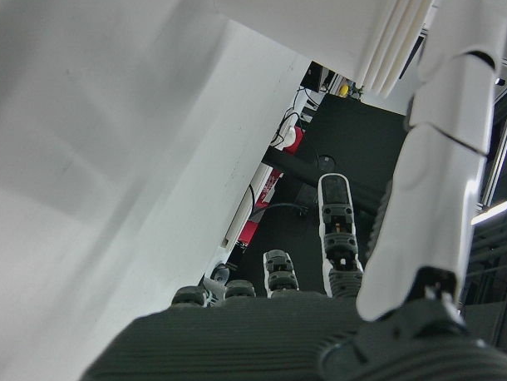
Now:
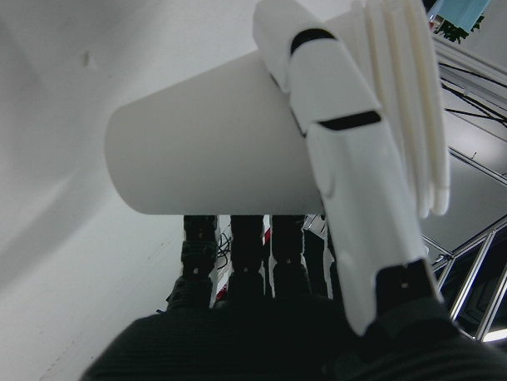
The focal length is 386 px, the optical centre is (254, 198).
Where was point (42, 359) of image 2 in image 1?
[234, 155]
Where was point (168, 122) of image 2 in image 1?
out of view
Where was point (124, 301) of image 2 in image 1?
[260, 127]
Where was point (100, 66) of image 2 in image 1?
out of view
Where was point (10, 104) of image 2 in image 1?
out of view
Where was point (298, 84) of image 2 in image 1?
out of view
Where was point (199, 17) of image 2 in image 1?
out of view
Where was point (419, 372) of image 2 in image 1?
on the gripper
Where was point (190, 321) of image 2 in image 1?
on the gripper
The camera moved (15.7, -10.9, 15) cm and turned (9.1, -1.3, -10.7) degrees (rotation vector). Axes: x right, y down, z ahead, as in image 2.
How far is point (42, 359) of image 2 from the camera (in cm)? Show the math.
Match in image 1: (234, 155)
Lens distortion: small
With the camera's turn undone = (234, 155) rotated by (-9.1, 1.3, 10.7) degrees = (245, 214)
Shift in x = 245 - 42 = 203 px
Pixels from centre = 245 - 254 = -9 px
Depth = (focal length · move right - pixels from centre · move ahead) / shift = (386 · 15.7 - (-9) · 15) / 203 = (6060.2 - (-135)) / 203 = 6195.2 / 203 = 30.5 cm
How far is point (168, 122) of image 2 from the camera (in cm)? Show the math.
Match in image 1: out of view, so can't triangulate
Depth by eye ≈ 13.1 cm
